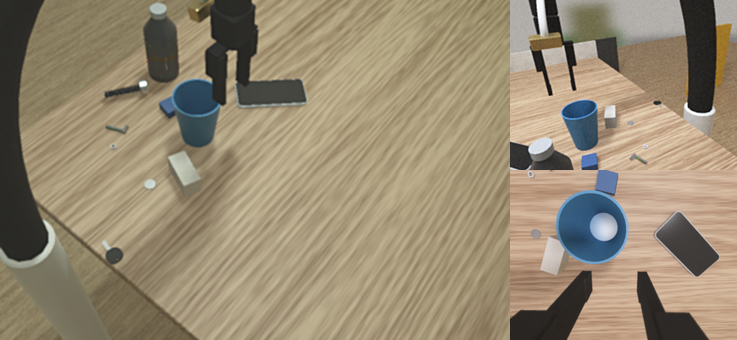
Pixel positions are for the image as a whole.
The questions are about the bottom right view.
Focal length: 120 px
Query: Estimate depth: the block at column 554, row 256.
Result: 0.230 m
Query: So is the nut at column 530, row 174 further from the camera than 0.42 m, would you say? True or false?
Result: false
Query: Guess how far the phone at column 686, row 244 is from the lens.
Result: 0.261 m
Query: What's the camera's distance to the spot at column 597, row 264?
Result: 0.276 m
Query: Estimate how far from the lens the coin at column 535, row 233 is.
Result: 0.255 m
Query: Estimate the camera's range to the spot at column 596, row 277.
Result: 0.284 m
Query: Camera-to-spot at column 667, row 236 range?
Result: 0.255 m
Query: What distance is the cup at column 592, row 227 from the camera at?
Result: 0.252 m
